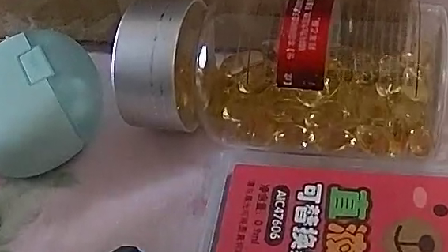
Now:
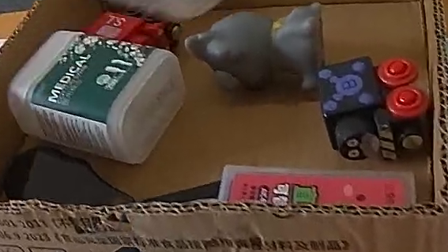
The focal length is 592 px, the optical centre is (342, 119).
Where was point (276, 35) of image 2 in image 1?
out of view
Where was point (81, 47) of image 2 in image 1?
out of view
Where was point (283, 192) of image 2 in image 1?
out of view
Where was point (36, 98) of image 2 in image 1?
out of view
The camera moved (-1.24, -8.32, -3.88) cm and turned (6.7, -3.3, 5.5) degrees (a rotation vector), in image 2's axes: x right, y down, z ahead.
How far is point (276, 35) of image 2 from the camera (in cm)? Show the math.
Match in image 1: out of view, so can't triangulate
Depth ≈ 32.0 cm
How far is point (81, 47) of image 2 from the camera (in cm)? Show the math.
Match in image 1: out of view, so can't triangulate
Depth ≈ 30.8 cm
